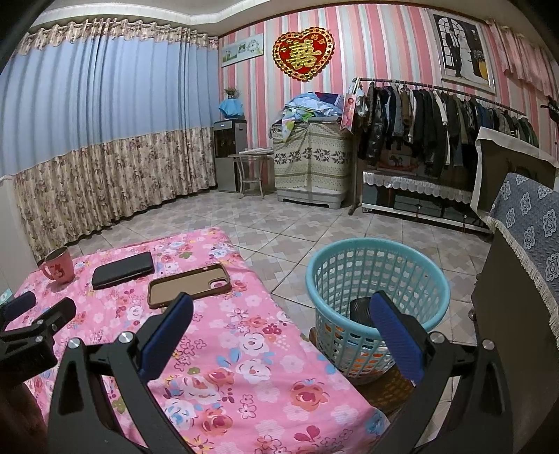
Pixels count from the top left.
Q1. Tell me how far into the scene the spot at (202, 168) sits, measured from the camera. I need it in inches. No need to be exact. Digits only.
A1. 113

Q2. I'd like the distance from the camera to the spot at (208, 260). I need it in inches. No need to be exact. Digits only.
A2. 16

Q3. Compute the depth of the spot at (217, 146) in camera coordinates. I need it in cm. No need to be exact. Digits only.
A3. 280

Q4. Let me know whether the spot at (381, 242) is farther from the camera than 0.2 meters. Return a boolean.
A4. True

